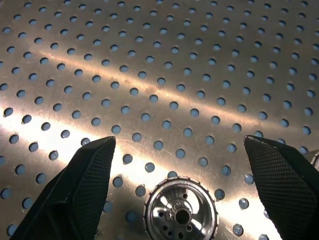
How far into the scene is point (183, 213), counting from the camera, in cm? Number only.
10.5
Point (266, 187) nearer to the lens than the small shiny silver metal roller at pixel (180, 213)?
yes
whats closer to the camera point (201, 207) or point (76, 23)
point (201, 207)
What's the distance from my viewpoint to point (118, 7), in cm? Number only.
18.3
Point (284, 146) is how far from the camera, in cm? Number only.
7.8
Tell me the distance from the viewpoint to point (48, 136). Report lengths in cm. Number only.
14.0
